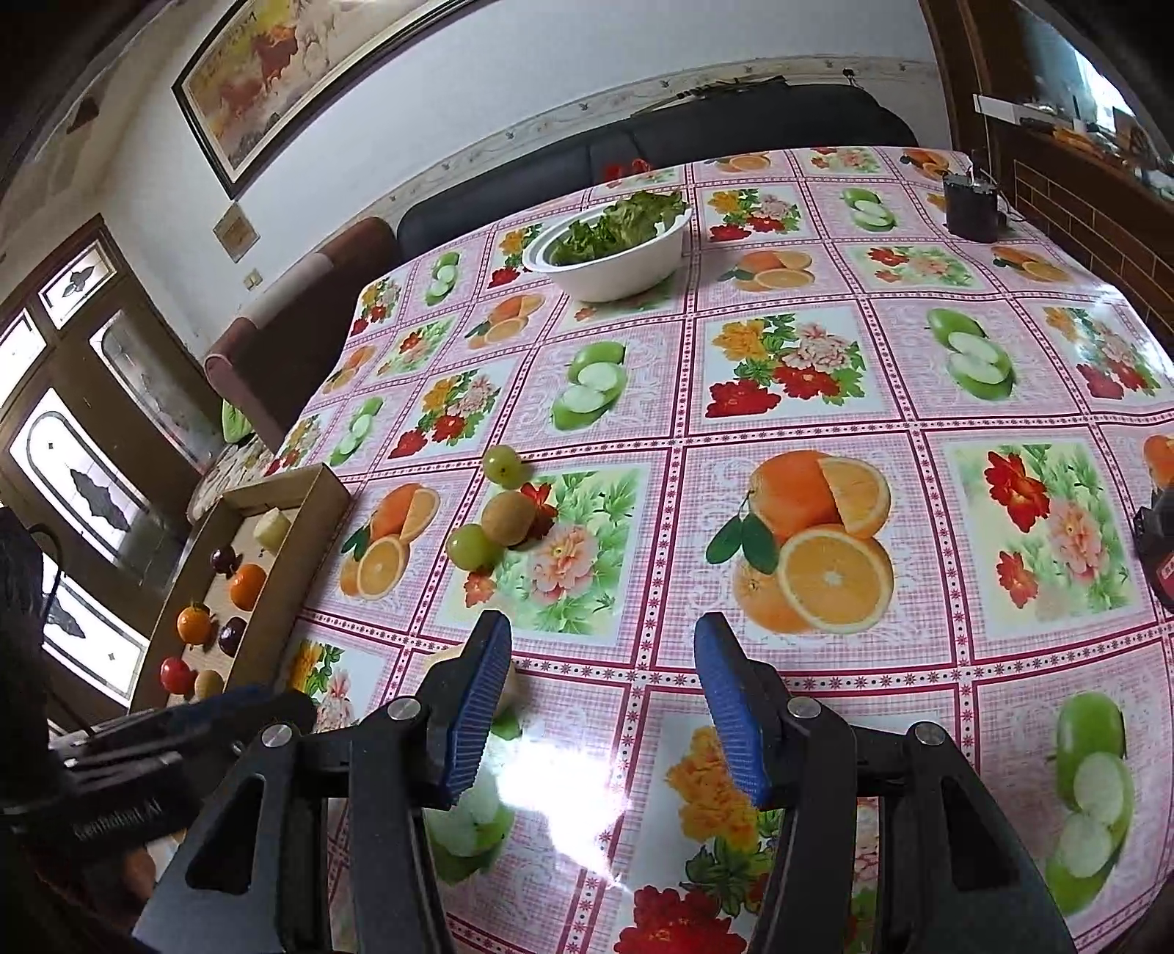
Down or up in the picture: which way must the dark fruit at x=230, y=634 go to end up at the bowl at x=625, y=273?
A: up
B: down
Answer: A
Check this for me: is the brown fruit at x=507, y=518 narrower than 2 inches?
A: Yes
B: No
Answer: A
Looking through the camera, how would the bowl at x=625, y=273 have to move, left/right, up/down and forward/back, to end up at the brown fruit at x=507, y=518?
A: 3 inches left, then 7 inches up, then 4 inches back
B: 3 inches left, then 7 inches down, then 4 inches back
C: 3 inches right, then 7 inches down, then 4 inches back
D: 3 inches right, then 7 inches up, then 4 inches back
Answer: B
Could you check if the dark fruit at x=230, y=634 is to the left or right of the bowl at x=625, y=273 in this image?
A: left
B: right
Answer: A
